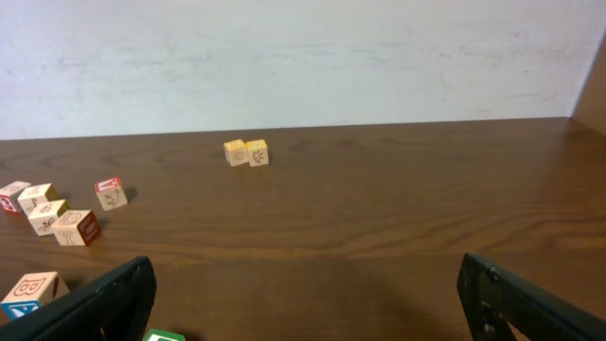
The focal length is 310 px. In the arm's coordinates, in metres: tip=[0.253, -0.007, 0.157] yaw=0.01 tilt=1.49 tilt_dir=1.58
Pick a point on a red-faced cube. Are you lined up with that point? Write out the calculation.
Red-faced cube: pixel (77, 228)
Going straight down, the gripper lands: below the image
Gap right in the image ≈ -0.257 m
Gap up in the image ≈ 0.196 m
Image right, in the arm's axes = (cos(yaw), sin(yaw)) = (cos(0.01), sin(0.01)) = (1.000, 0.010)
Image up, in the arm's axes = (-sin(yaw), cos(yaw)) = (-0.010, 1.000)
Move = gap right × image right + gap up × image up = -0.257 × (1.000, 0.010) + 0.196 × (-0.010, 1.000) = (-0.259, 0.193) m
New position = tip + move = (0.253, -0.007) + (-0.259, 0.193) = (-0.006, 0.186) m
Distance to move = √((-0.259)² + 0.193²) = 0.323 m
Lined up (within 0.02 m)? 0.323 ≥ 0.02, so no
